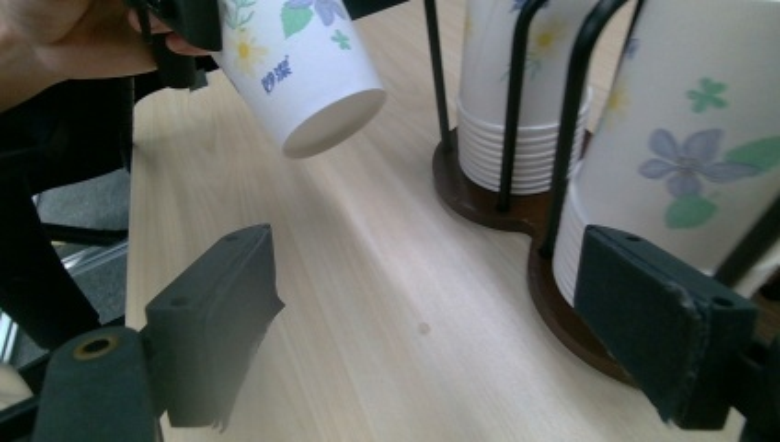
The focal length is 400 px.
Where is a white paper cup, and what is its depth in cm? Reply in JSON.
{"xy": [293, 59], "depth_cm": 15.1}
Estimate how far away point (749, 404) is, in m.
0.060
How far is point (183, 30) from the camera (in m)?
0.156
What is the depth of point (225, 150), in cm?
34.2
